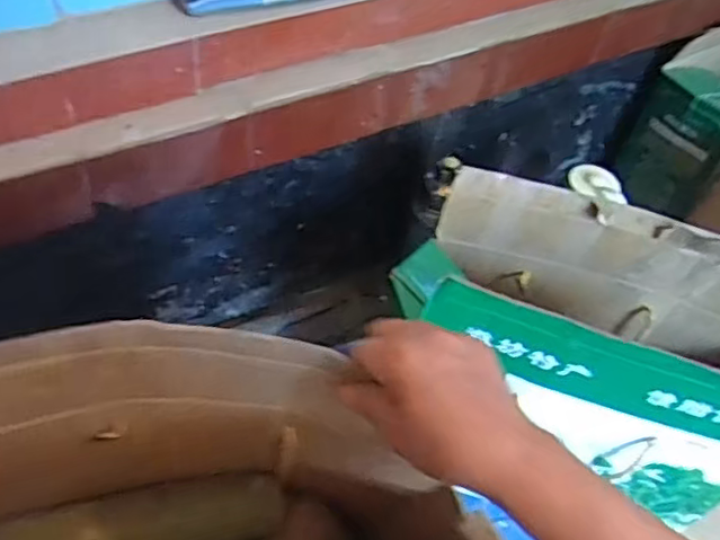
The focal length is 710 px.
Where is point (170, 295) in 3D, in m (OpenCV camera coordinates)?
(-0.220, 0.030, 0.814)

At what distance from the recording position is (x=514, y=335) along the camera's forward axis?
606 mm

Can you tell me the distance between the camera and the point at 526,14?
71.2cm

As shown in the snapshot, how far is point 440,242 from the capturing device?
0.721 meters

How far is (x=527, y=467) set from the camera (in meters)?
0.348

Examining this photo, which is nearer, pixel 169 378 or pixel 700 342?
pixel 169 378

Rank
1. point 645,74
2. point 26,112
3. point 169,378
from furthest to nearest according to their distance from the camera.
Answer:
point 645,74 > point 26,112 > point 169,378

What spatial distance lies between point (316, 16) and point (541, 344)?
344mm

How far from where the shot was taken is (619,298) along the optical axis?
2.411ft

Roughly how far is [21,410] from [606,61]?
2.413 feet

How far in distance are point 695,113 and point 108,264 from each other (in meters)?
0.714

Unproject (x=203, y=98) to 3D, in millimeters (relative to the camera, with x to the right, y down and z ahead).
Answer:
(-137, -150, 611)

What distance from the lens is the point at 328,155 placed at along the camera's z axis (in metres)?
0.762

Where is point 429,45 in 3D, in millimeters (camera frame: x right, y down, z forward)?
(65, -212, 671)

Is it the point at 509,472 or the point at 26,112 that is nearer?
the point at 509,472

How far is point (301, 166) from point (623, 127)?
1.594 feet

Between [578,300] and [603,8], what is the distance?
0.307 m

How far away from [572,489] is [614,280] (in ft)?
1.384

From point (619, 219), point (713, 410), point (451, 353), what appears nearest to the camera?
point (451, 353)

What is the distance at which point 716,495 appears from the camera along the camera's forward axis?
2.303ft

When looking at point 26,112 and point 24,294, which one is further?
point 24,294

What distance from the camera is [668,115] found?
0.923m

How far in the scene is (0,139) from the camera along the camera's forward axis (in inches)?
21.18
